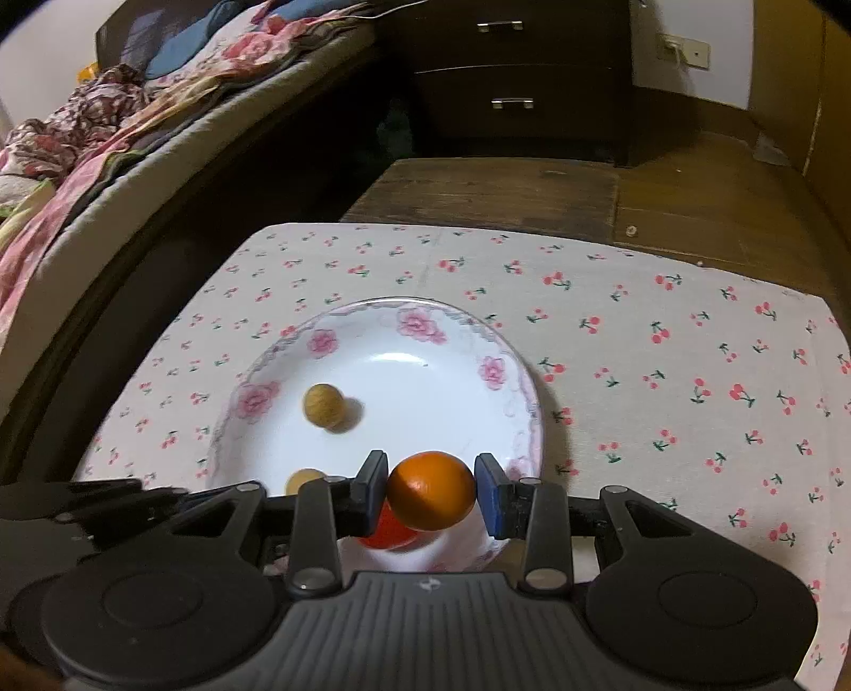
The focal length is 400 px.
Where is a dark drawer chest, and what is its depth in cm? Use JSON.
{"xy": [521, 77], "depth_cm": 68.8}
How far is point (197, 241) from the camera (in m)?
0.416
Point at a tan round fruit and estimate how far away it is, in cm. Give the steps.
Position in the image: (323, 399)
Endpoints: (324, 384), (324, 428)
Span in pixels = 428 − 384 = 44 px
Real span ≈ 2.6 cm
Depth = focal length × real span / span in pixels = 400 × 2.6 / 44 = 23.6 cm
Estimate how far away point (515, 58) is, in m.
0.649
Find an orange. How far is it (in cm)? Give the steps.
Position in the image: (430, 488)
Endpoints: (392, 510), (470, 471)
Span in pixels = √((470 − 392)² + (510 − 471)²) = 87 px
Real span ≈ 3.0 cm
Depth = focal length × real span / span in pixels = 400 × 3.0 / 87 = 13.8 cm
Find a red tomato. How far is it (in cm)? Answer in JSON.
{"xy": [388, 536], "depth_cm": 16.8}
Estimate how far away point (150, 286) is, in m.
0.361
